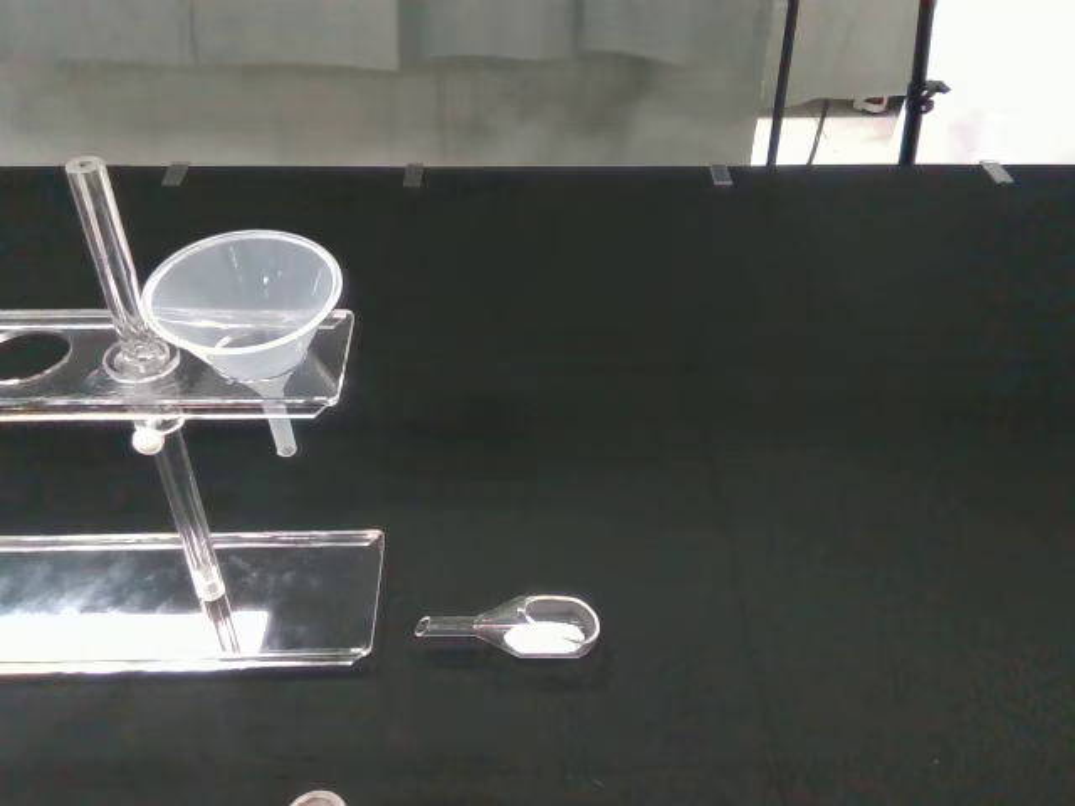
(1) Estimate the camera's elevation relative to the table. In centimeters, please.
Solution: 49.6 centimetres
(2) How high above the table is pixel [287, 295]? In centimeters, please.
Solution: 20.0 centimetres
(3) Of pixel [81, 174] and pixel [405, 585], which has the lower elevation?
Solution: pixel [405, 585]
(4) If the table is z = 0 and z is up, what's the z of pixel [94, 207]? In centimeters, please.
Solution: 26.6 centimetres
